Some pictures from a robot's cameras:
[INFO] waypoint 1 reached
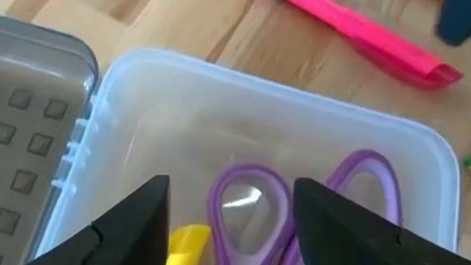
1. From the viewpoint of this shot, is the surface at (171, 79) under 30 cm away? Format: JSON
{"estimate": true}
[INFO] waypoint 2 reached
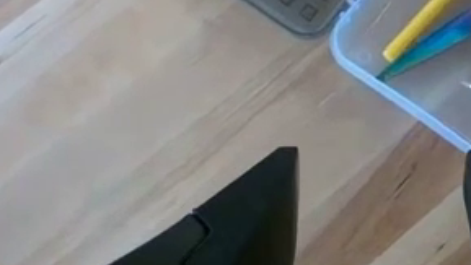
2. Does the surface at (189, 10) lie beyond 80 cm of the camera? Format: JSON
{"estimate": false}
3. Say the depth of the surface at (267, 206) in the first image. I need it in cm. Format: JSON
{"estimate_cm": 16.2}
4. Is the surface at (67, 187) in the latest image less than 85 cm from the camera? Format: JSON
{"estimate": true}
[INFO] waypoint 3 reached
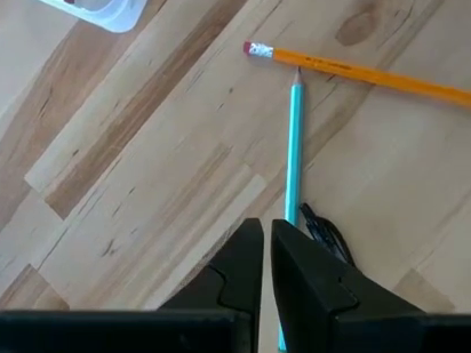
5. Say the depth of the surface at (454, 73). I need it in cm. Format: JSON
{"estimate_cm": 21.1}
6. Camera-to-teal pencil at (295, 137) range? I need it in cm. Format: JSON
{"estimate_cm": 22.5}
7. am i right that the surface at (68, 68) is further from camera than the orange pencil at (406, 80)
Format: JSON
{"estimate": true}
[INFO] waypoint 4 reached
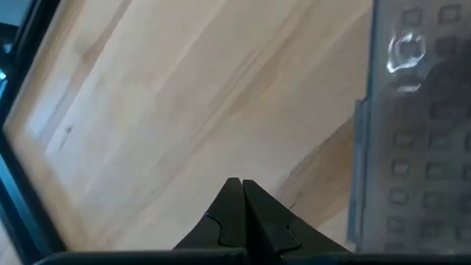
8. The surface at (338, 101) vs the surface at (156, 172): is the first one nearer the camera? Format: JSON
{"estimate": true}
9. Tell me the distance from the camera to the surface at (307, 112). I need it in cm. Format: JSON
{"estimate_cm": 21.2}
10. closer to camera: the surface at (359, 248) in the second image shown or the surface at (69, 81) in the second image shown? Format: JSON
{"estimate": "surface at (359, 248) in the second image shown"}
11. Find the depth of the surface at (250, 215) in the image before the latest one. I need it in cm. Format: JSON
{"estimate_cm": 23.0}
